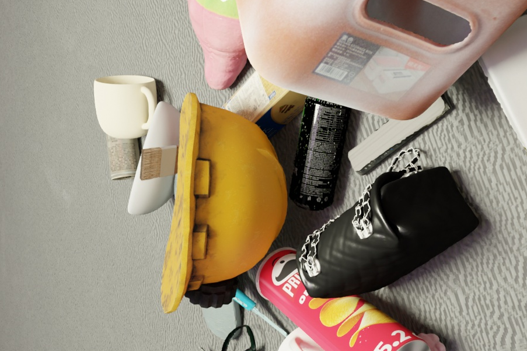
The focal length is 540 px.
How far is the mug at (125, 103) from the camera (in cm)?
90.2
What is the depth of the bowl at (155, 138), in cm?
81.9
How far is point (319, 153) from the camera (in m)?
0.585
